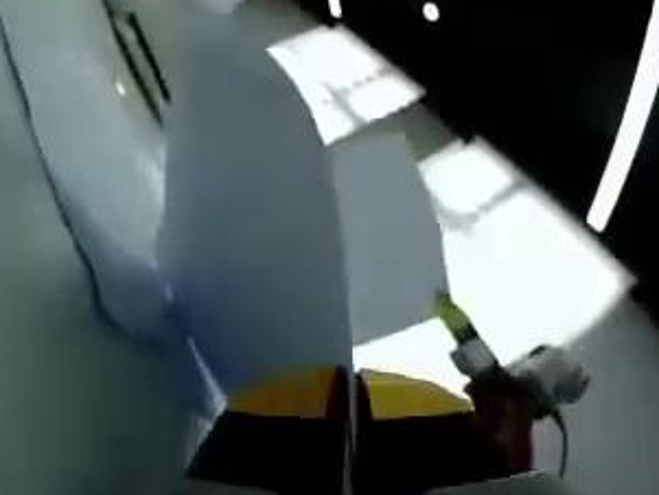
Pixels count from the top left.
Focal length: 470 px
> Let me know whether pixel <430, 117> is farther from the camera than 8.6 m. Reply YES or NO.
NO.
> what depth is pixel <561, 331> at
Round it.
About 2.5 m.
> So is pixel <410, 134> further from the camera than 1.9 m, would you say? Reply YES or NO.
YES.
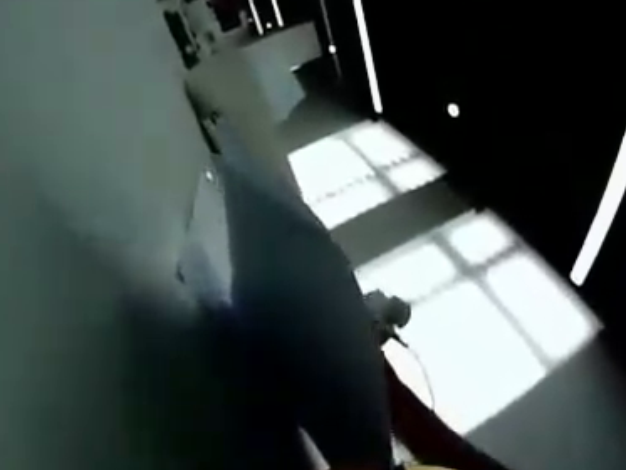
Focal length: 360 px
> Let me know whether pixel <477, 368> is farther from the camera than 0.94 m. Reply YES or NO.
YES.
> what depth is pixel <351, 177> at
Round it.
About 4.2 m.
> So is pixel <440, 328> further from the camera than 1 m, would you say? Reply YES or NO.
YES.
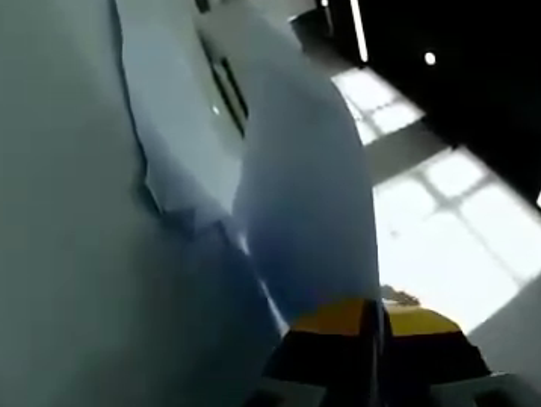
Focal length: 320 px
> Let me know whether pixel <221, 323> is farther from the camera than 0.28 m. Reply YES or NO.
NO.
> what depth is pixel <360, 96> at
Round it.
About 4.2 m.
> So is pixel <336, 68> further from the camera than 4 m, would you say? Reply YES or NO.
YES.
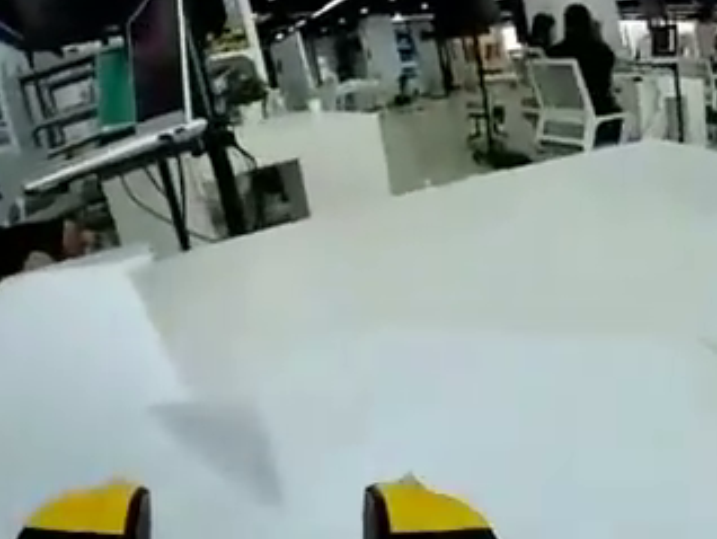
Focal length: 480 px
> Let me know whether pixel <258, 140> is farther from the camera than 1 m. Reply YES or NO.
YES.
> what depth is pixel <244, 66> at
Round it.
About 3.2 m.
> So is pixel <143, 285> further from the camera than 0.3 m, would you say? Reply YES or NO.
YES.
